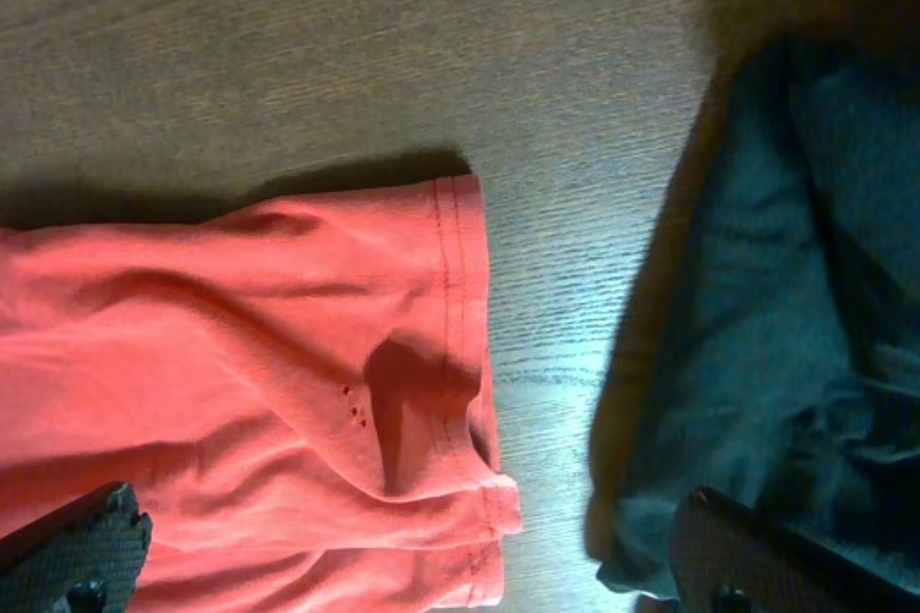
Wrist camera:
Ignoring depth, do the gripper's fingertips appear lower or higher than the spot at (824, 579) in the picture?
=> higher
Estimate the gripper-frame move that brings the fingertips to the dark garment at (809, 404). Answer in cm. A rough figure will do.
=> 15 centimeters right, 5 centimeters down, 11 centimeters forward
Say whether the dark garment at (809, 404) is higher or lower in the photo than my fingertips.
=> higher
